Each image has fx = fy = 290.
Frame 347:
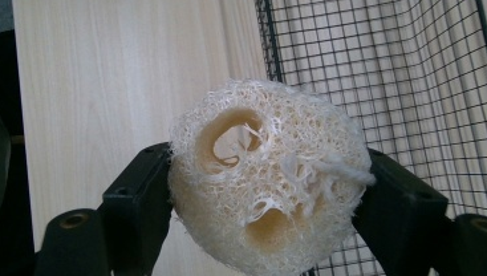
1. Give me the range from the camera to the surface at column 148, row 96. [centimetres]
27.8 cm
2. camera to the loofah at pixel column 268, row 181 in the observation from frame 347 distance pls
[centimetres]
8.0 cm
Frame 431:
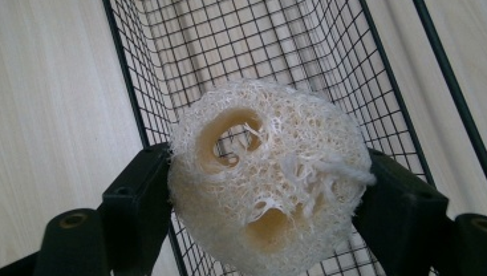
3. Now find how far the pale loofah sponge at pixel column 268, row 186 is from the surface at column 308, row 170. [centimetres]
1.2 cm
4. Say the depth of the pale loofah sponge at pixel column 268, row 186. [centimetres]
8.0 cm
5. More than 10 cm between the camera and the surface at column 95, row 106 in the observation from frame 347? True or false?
true
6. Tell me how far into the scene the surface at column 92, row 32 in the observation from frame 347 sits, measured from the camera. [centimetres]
28.5 cm
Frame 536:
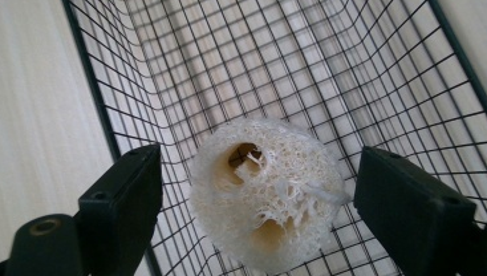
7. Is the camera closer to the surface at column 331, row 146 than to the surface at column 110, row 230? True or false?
false
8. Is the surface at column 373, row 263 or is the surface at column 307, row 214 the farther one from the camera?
the surface at column 373, row 263
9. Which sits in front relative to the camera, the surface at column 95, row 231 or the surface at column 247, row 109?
the surface at column 95, row 231
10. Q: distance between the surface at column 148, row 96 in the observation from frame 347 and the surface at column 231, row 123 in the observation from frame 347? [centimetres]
21.3 cm
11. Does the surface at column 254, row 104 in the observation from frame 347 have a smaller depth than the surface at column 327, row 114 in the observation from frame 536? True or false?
true
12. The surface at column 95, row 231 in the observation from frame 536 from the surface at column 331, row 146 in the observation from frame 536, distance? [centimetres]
15.8 cm
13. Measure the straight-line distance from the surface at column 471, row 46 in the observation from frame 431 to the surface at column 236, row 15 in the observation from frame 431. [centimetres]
19.3 cm
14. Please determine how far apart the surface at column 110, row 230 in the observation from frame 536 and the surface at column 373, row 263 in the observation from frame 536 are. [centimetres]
17.3 cm
